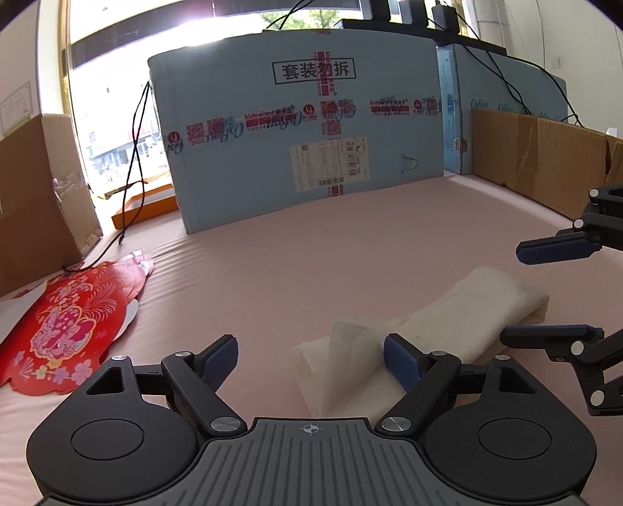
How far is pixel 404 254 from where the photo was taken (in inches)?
11.12

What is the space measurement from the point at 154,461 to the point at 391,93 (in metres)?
0.521

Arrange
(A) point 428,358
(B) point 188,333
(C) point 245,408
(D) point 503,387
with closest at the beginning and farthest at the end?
(D) point 503,387 < (A) point 428,358 < (C) point 245,408 < (B) point 188,333

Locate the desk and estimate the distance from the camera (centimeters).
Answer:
(311, 249), 31.7 centimeters

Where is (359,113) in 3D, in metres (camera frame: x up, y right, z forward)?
(0.249, 0.075, 0.412)

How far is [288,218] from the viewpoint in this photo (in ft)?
1.326

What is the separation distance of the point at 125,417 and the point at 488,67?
0.700 meters

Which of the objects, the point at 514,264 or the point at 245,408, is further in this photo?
the point at 514,264

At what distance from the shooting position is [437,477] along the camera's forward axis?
0.040 metres

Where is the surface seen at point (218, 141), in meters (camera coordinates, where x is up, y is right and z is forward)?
(0.180, -0.133, 0.367)

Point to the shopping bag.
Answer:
(462, 312)

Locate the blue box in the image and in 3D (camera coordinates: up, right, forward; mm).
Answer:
(300, 132), at (204, -19, 400)

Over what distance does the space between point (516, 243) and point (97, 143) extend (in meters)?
3.171

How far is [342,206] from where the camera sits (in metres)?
0.422

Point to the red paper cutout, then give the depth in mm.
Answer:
(69, 323), 235 mm

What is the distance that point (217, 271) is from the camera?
0.302 metres

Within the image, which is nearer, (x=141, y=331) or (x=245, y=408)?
(x=245, y=408)

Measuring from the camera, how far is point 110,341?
0.682ft

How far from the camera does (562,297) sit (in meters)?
0.185

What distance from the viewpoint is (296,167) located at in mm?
423

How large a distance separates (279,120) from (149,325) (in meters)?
0.323
